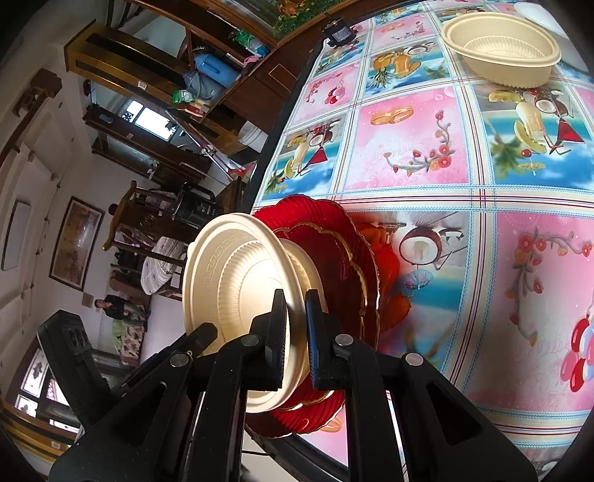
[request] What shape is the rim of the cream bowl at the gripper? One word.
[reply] Round
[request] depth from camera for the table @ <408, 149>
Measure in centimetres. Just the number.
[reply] 17.8
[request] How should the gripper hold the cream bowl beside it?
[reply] Gently pinch it by the rim
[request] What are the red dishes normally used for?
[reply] Serving or holding food
